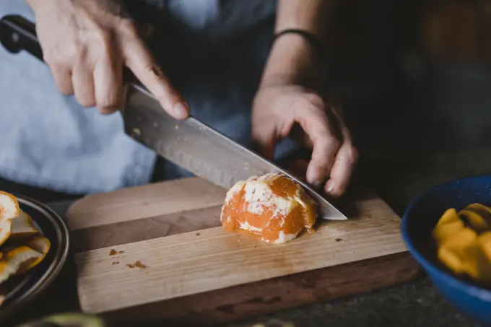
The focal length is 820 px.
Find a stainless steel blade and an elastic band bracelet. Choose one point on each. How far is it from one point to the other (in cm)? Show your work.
Stainless steel blade: at (201, 147), depth ≈ 66.3 cm
Elastic band bracelet: at (306, 37), depth ≈ 74.7 cm
Gap across the image ≈ 13.8 cm
Depth gap = 74.7 - 66.3 = 8.4 cm
Distance = √(gap across the image² + depth gap²) = √(13.8² + 8.4²) = 16.2 cm
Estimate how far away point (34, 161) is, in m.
0.74
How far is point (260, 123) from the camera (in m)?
0.70
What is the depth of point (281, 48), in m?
0.74
